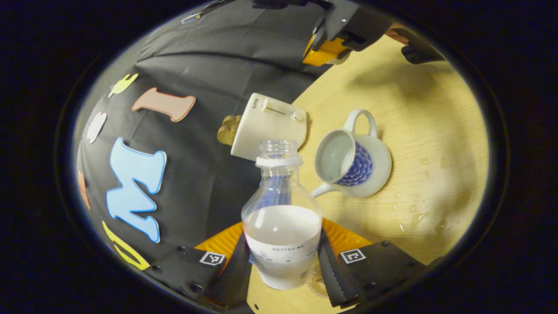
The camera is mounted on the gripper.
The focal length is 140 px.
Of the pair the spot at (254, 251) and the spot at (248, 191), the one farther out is the spot at (248, 191).
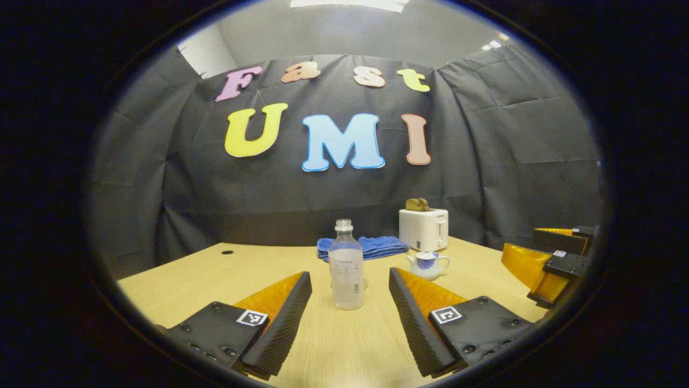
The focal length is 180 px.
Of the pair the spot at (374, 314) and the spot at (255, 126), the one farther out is the spot at (255, 126).
